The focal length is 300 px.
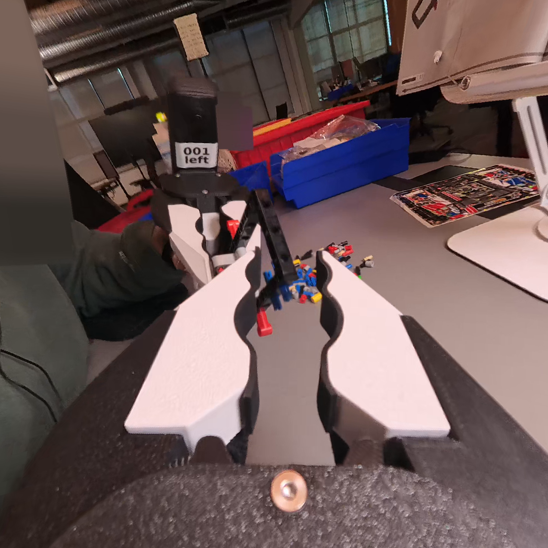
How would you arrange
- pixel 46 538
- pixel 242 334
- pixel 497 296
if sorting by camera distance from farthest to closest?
pixel 497 296, pixel 242 334, pixel 46 538

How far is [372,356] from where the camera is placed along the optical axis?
77mm

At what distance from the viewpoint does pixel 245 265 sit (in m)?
0.118

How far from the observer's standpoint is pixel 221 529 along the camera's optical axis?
0.045m

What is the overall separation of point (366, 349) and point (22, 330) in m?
0.353

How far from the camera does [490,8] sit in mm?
273

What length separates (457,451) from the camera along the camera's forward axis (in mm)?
56

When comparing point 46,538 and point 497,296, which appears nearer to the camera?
point 46,538

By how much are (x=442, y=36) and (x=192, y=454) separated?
47.0 centimetres

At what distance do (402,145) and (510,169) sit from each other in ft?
0.694

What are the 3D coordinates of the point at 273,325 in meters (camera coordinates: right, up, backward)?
(0.001, -0.057, -0.332)

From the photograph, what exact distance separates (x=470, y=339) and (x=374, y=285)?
119 millimetres

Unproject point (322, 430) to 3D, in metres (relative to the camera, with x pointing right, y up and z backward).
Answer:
(0.035, -0.110, -0.208)

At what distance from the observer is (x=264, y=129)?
1316mm

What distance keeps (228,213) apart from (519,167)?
50.7cm

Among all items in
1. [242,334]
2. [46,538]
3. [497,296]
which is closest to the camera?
[46,538]

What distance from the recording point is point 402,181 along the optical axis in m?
0.606

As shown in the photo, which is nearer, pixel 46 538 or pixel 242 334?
pixel 46 538

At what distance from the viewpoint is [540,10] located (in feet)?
0.740

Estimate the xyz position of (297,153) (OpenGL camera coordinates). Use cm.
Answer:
(5.9, 28.9, -72.7)

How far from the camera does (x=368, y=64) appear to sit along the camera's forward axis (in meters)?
4.523

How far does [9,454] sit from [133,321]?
18.7 cm
